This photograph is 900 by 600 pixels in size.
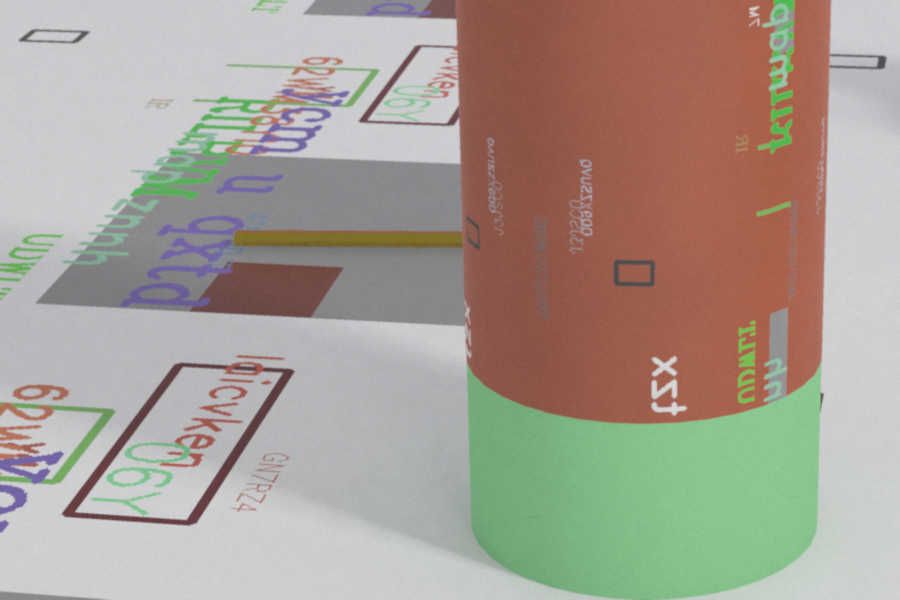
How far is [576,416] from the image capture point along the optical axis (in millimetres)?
537

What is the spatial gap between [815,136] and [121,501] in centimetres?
18.0

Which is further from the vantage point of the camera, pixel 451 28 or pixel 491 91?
pixel 451 28

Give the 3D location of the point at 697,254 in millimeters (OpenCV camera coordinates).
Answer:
(49, -9, 521)

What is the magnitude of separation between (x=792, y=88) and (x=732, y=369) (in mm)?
58

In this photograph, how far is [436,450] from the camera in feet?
2.032

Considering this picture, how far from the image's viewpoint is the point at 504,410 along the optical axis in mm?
549

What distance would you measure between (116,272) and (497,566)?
20.6cm

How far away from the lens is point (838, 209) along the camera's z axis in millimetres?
762

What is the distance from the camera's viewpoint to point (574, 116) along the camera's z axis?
1.684 feet

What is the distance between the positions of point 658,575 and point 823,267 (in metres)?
0.072

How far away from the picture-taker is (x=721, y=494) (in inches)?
21.38

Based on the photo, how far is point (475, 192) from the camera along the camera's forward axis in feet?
1.773

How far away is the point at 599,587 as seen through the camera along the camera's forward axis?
55.0 centimetres

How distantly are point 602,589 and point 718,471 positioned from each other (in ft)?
0.115

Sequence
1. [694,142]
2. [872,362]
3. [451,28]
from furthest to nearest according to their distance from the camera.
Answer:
1. [451,28]
2. [872,362]
3. [694,142]

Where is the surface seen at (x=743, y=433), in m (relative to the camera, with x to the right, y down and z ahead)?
(0.060, 0.027, 0.540)

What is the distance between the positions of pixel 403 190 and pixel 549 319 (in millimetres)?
260

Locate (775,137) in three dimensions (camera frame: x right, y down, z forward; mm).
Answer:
(64, -32, 521)

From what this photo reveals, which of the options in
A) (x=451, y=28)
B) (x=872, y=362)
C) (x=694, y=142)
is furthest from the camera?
(x=451, y=28)

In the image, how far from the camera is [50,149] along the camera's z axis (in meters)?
0.834

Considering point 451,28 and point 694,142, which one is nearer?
point 694,142
